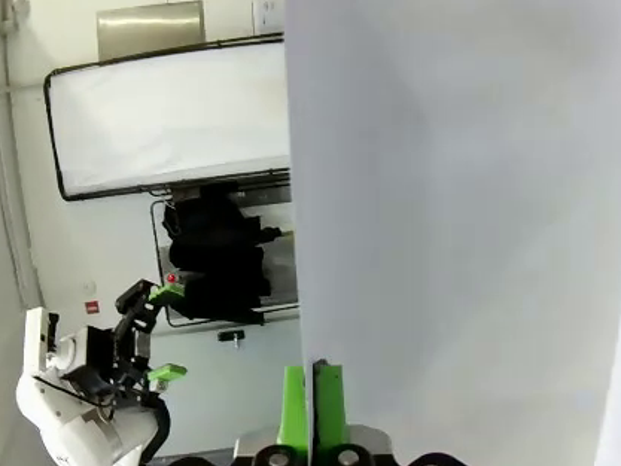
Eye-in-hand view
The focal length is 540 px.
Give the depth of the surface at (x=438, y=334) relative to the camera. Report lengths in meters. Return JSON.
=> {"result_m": 0.173}
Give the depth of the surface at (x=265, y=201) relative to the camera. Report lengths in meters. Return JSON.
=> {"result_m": 4.229}
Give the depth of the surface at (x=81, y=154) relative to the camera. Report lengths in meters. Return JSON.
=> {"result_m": 3.771}
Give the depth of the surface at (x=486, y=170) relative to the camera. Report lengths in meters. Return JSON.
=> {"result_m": 0.175}
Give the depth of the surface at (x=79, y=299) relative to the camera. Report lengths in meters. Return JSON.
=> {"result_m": 4.182}
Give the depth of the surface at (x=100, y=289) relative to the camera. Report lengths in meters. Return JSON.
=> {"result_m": 4.187}
